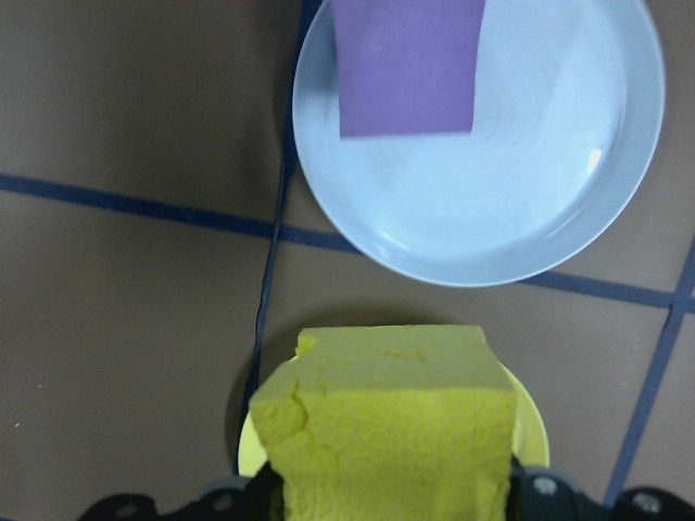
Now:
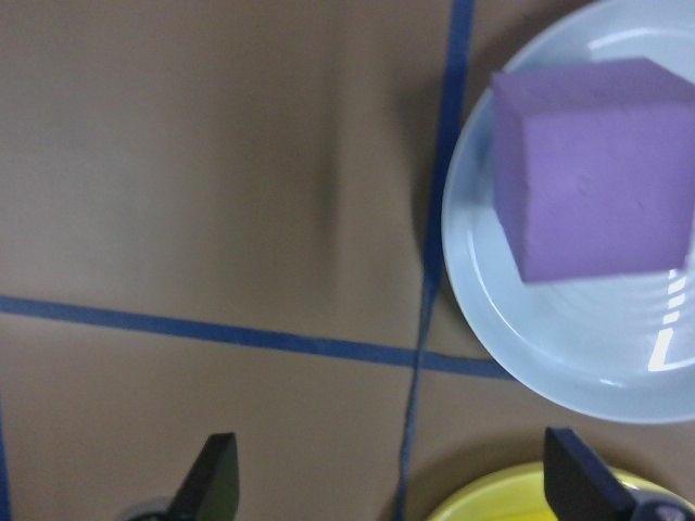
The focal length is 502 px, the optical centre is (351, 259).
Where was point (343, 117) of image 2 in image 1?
out of view
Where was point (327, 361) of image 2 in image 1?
[194, 230]
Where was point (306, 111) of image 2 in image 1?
out of view
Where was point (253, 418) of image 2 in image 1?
[126, 281]
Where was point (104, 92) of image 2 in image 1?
out of view
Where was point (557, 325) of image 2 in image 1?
[392, 205]
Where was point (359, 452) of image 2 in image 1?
[221, 316]
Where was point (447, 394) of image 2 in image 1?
[300, 266]
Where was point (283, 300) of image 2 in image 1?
[156, 169]
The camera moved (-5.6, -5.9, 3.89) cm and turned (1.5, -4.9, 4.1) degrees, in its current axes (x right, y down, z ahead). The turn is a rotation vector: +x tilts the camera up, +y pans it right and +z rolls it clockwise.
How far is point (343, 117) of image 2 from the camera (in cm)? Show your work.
In image 1: out of view, so can't triangulate
Estimated depth ~ 24.1 cm
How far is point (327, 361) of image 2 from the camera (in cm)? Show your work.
In image 1: (194, 230)
Lens distortion: small
With the camera's turn undone = (194, 230) rotated by (-1.5, 4.9, -4.1) degrees = (239, 253)
Shift in y = 253 - 361 = -108 px
Pixels from centre = 253 - 259 = -6 px
Depth = (focal length * move down - pixels from centre * move ahead) / shift = (502 * (-5.9) - (-6) * 3.89) / (-108) = (-2961.8 - (-23.34)) / (-108) = -2938.46 / (-108) = 27.2 cm
